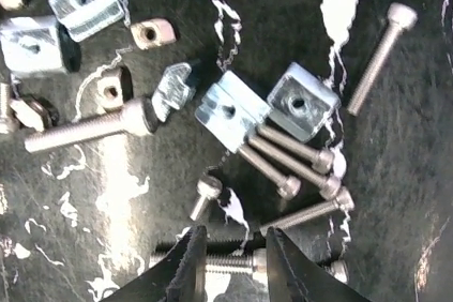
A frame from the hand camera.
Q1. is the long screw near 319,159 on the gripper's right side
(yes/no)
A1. yes

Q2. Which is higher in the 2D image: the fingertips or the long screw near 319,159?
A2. the long screw near 319,159

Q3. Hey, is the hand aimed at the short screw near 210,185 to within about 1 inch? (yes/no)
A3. yes

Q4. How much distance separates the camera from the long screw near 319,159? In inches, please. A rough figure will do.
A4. 6 inches

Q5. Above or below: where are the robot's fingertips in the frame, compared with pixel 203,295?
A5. above

